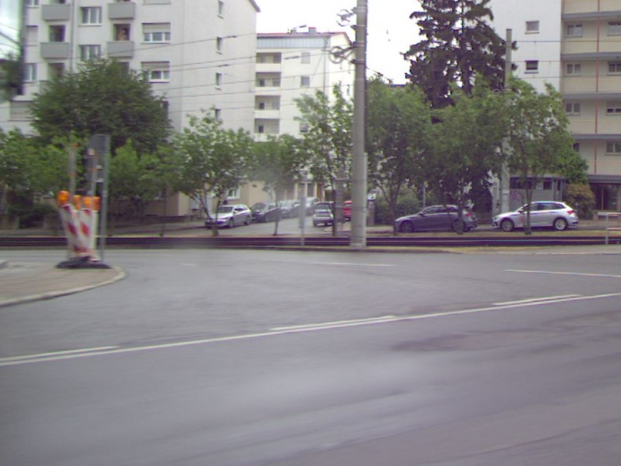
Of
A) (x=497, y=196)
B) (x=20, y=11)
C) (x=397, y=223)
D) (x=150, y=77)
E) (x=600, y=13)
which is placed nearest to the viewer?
(x=20, y=11)

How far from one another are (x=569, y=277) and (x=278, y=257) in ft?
26.9

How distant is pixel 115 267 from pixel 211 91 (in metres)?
47.1

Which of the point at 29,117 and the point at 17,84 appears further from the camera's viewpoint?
the point at 29,117

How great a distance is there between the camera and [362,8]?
23.7 metres

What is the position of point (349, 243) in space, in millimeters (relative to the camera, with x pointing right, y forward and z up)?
(1244, 23366, -310)

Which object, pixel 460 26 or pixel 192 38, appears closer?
pixel 460 26

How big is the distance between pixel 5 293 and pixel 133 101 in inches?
1629

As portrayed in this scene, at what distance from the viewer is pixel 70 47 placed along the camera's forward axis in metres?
58.1

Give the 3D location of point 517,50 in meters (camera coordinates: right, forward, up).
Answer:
(14.98, 52.57, 12.68)

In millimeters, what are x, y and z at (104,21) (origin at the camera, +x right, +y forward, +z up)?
(-15056, 57139, 15032)

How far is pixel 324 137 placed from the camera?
34.7 metres

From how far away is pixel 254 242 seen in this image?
84.6ft

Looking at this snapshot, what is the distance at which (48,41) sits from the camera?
5843cm

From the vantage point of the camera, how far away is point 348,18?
24.0 metres

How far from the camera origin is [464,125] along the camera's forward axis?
3247cm

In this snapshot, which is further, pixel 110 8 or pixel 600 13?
pixel 110 8

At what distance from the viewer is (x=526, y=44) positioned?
5223 centimetres

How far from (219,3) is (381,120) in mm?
32261

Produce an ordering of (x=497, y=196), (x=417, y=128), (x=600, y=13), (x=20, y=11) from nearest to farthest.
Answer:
(x=20, y=11), (x=417, y=128), (x=497, y=196), (x=600, y=13)

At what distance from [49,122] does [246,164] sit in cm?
1731

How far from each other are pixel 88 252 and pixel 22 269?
5076 mm

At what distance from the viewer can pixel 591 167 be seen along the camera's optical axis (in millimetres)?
52027
